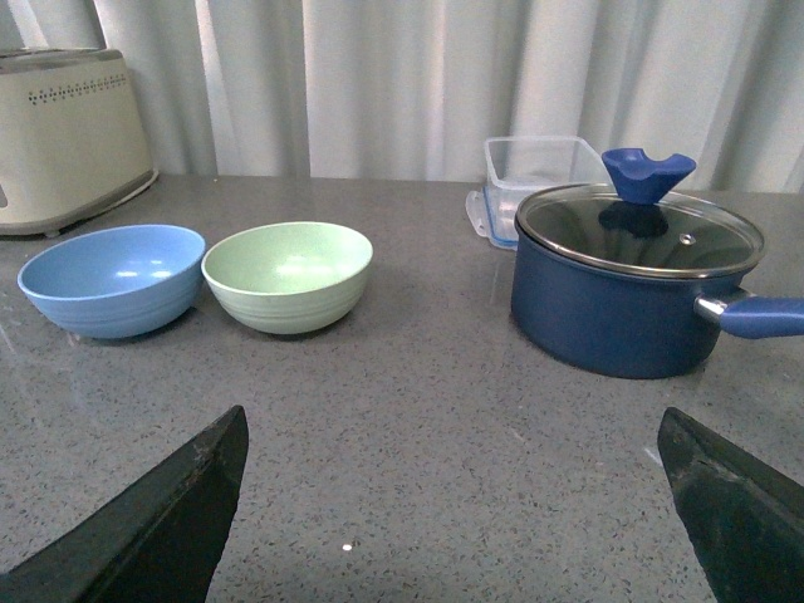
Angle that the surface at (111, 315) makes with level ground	74 deg
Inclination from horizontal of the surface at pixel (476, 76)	86 deg
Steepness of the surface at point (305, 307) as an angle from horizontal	78 deg
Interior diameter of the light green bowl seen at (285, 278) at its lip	127 mm
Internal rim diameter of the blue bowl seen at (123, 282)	125 mm
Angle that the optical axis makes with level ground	30 deg
